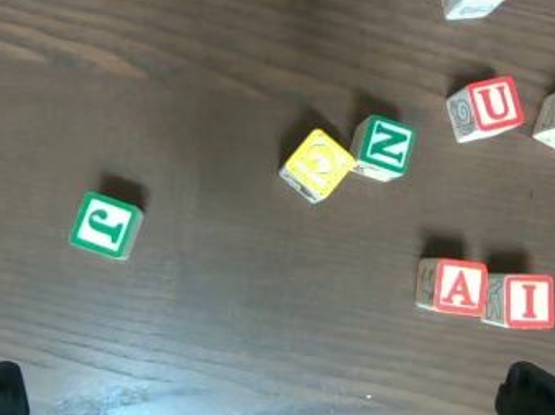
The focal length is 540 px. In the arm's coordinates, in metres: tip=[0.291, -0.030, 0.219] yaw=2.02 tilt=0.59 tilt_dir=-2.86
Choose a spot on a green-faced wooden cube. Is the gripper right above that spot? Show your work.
Green-faced wooden cube: at (110, 218)
Spot straight below the gripper: (213, 308)
Offset right in the picture ≈ -0.057 m
Offset up in the picture ≈ 0.050 m
Picture right, in the arm's axes = (cos(yaw), sin(yaw)) = (cos(2.02), sin(2.02)) = (-0.434, 0.901)
Picture up, in the arm's axes = (-sin(yaw), cos(yaw)) = (-0.901, -0.434)
Move = offset right × picture right + offset up × picture up = -0.057 × (-0.434, 0.901) + 0.050 × (-0.901, -0.434) = (-0.020, -0.073) m
Goal = tip + move = (0.291, -0.030) + (-0.020, -0.073) = (0.271, -0.103) m
Distance to move = √((-0.020)² + (-0.073)²) = 0.076 m
Lined up (within 0.02 m)? 0.076 ≥ 0.02, so no
